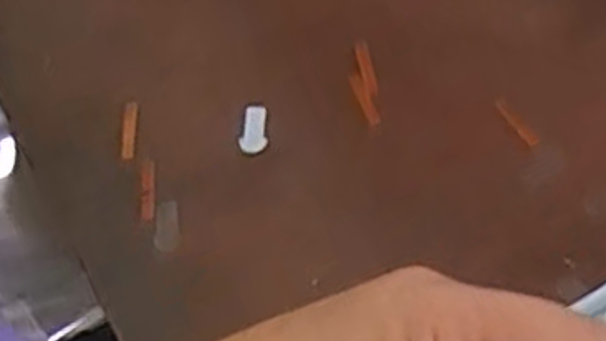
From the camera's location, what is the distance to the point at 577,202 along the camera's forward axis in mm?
330

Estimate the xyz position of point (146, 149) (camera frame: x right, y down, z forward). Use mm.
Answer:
(-56, -8, 363)

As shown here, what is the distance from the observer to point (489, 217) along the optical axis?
0.335 m

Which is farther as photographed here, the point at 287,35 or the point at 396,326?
the point at 287,35

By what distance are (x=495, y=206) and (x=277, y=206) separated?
7.7 cm

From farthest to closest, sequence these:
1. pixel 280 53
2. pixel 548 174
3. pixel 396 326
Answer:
1. pixel 280 53
2. pixel 548 174
3. pixel 396 326

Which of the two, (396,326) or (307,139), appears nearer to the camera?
(396,326)

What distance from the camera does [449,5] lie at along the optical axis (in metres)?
0.370

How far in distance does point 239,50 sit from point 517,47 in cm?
10.4

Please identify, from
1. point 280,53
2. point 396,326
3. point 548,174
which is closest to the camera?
point 396,326

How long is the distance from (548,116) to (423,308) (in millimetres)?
147

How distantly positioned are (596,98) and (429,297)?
155 millimetres

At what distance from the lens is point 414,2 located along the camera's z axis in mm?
374

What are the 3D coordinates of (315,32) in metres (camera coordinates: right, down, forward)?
(0.005, -0.052, 0.373)

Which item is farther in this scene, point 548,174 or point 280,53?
point 280,53

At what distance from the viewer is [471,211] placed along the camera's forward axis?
0.338 meters

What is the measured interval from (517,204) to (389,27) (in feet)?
0.280

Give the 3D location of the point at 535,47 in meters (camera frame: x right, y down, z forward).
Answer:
(0.086, -0.046, 0.358)

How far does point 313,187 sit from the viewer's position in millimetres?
352

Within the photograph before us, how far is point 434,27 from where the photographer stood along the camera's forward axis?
0.367 m

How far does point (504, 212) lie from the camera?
1.098 ft

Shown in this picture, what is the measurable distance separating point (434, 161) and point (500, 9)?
0.067 metres

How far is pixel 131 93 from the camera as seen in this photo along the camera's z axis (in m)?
0.373
